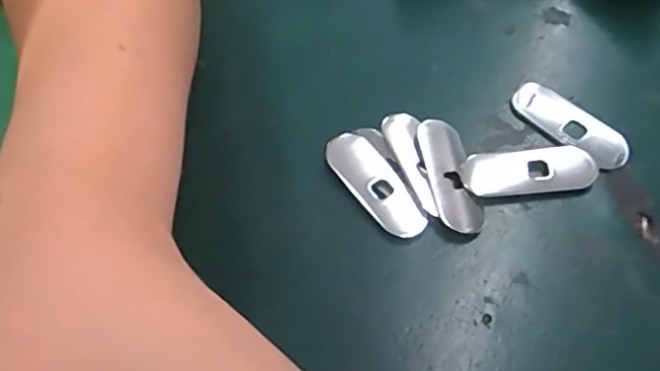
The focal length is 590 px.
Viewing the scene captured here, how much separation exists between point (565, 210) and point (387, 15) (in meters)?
0.121

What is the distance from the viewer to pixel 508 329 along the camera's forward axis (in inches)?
8.05

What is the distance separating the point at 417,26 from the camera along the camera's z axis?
0.273 metres

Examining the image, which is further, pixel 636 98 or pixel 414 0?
pixel 414 0

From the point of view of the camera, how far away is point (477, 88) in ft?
0.829

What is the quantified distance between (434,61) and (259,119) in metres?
0.080

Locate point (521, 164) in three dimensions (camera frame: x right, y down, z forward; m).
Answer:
(0.073, -0.008, 0.228)

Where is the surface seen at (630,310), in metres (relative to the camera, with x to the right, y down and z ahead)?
(0.103, 0.043, 0.203)

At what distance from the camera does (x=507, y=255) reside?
8.51 inches

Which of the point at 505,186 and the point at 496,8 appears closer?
the point at 505,186

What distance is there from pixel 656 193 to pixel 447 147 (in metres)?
0.080

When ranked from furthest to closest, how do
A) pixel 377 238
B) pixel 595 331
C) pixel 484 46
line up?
1. pixel 484 46
2. pixel 377 238
3. pixel 595 331

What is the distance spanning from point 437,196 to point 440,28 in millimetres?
90

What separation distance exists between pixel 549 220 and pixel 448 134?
0.051 m

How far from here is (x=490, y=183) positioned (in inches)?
8.91

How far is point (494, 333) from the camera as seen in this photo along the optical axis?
20.5cm

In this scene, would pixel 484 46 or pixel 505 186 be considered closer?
pixel 505 186

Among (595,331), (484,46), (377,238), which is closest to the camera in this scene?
(595,331)

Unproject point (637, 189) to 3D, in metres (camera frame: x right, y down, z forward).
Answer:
(0.117, 0.002, 0.225)

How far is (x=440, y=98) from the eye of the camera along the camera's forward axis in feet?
0.818

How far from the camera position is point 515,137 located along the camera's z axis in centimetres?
24.1

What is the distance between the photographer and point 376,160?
0.235 m

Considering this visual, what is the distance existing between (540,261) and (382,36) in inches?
4.80
